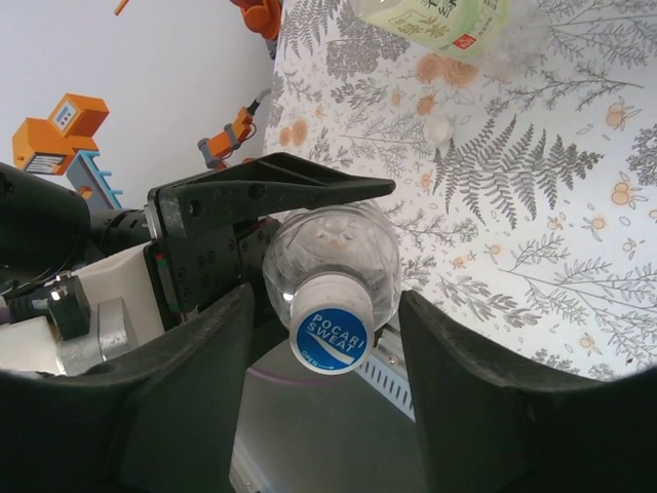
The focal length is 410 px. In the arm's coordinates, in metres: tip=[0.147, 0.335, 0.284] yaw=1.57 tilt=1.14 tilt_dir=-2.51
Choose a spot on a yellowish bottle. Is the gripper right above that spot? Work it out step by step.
Yellowish bottle: at (435, 21)
Spot straight below the gripper: (325, 296)
Error right in the image ≈ -0.053 m (as if seen from straight overhead; perspective puts the point's pixel right of the landing spot)
Error up in the image ≈ 0.162 m
Image right, in the arm's axes = (cos(yaw), sin(yaw)) = (cos(1.57), sin(1.57)) = (0.001, 1.000)
Image up, in the arm's axes = (-sin(yaw), cos(yaw)) = (-1.000, 0.001)
Move = error right × image right + error up × image up = -0.053 × (0.001, 1.000) + 0.162 × (-1.000, 0.001) = (-0.162, -0.053) m
New position = tip + move = (0.147, 0.335) + (-0.162, -0.053) = (-0.015, 0.282) m
Distance to move = √((-0.162)² + (-0.053)²) = 0.170 m
Lined up (within 0.02 m)? 0.170 ≥ 0.02, so no
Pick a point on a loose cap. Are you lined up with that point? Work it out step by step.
Loose cap: at (438, 125)
Spot straight below the gripper: (325, 296)
Error right in the image ≈ -0.151 m (as if seen from straight overhead; perspective puts the point's pixel right of the landing spot)
Error up in the image ≈ 0.134 m
Image right, in the arm's axes = (cos(yaw), sin(yaw)) = (cos(1.57), sin(1.57)) = (0.001, 1.000)
Image up, in the arm's axes = (-sin(yaw), cos(yaw)) = (-1.000, 0.001)
Move = error right × image right + error up × image up = -0.151 × (0.001, 1.000) + 0.134 × (-1.000, 0.001) = (-0.134, -0.151) m
New position = tip + move = (0.147, 0.335) + (-0.134, -0.151) = (0.013, 0.184) m
Distance to move = √((-0.134)² + (-0.151)²) = 0.202 m
Lined up (within 0.02 m)? 0.202 ≥ 0.02, so no
